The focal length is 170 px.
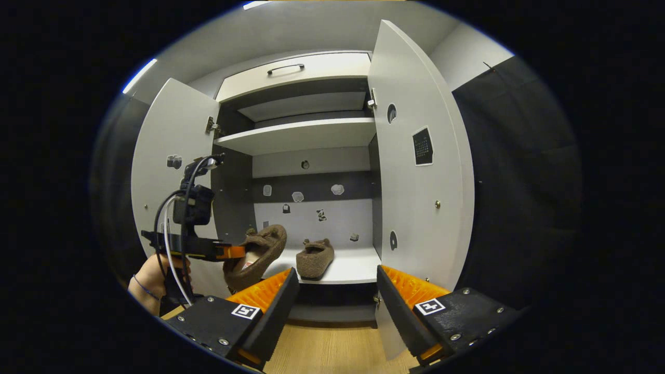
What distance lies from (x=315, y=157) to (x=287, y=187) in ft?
0.59

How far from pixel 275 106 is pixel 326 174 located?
0.39 meters

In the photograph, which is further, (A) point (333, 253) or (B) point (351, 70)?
(A) point (333, 253)

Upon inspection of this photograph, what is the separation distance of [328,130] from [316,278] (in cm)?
47.3

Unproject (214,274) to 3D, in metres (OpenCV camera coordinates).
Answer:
(-0.355, 0.283, 0.339)

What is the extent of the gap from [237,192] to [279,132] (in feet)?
1.02

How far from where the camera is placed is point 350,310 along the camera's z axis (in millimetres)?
429

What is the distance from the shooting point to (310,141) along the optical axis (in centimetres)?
54.9

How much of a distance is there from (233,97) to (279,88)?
6.66 inches

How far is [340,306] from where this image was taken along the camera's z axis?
0.46 m

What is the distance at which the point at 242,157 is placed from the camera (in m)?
0.59

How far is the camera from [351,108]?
62.6 centimetres

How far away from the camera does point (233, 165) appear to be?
1.739ft

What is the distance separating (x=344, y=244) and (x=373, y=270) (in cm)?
25.1

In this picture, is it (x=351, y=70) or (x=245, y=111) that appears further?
(x=245, y=111)

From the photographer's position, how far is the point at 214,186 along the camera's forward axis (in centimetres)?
42.1

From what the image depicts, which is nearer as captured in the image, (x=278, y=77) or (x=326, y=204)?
(x=278, y=77)

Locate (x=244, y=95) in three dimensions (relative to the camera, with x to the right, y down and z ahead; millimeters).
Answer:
(-297, -366, 408)

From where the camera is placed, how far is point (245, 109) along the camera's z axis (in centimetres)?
52.5

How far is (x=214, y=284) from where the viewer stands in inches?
12.65

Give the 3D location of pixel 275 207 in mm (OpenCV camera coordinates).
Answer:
(-249, 78, 673)
